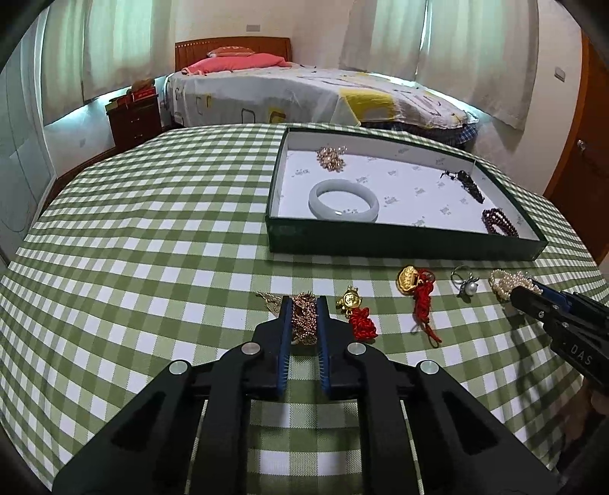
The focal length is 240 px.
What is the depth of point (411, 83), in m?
1.375
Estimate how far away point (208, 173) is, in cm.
26.5
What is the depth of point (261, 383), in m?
0.065
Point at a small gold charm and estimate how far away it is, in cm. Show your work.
Position in the image: (349, 301)
Edges: (340, 310), (357, 292)
Apparent size = √((357 - 340)² + (310 - 292)²) = 25 px
True size ≈ 1.6 cm
Depth = focal length · true size / apparent size = 240 · 1.6 / 25 = 15.4 cm
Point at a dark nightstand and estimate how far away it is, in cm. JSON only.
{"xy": [134, 122], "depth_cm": 131.8}
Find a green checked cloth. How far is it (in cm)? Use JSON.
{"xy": [142, 269], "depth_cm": 15.6}
